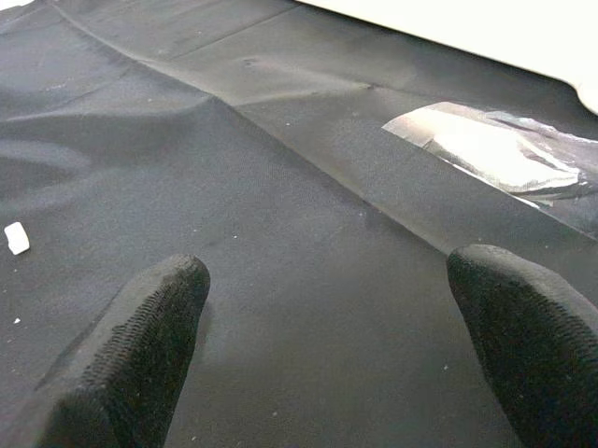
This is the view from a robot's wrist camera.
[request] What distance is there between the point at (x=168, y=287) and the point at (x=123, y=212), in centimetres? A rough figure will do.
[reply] 10 centimetres
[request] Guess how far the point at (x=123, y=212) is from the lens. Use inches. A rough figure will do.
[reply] 7 inches
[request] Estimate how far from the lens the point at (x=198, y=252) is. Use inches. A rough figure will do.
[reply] 6 inches
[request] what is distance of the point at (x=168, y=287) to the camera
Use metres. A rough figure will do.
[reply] 0.08 metres
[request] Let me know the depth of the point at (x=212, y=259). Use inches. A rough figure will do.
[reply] 6 inches
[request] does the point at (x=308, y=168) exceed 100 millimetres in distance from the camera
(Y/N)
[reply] Y
